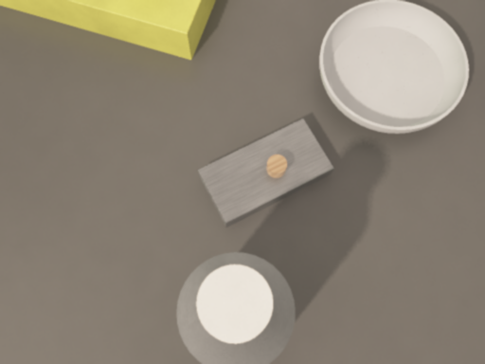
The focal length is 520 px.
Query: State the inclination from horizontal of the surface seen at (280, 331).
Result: about 62 deg
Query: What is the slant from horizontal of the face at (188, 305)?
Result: about 62 deg
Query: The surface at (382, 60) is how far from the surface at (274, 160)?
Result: about 12.2 centimeters
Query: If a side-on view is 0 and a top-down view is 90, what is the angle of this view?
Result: about 72 deg
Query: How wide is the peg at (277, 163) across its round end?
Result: about 1.3 centimeters
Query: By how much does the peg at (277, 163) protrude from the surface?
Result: about 1.0 centimeters
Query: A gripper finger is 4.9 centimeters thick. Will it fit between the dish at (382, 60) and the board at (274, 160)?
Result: no
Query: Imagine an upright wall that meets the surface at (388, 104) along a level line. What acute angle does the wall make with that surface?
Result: about 90 deg
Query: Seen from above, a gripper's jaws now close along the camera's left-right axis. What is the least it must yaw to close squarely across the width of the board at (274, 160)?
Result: about 62 deg
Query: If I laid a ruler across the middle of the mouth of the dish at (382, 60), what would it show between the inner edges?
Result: about 10.1 centimeters
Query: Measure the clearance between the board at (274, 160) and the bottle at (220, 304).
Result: about 3.5 centimeters
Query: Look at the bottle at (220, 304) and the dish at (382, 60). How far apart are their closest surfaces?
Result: about 12.9 centimeters
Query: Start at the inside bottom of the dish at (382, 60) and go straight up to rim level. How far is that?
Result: about 1.9 centimeters
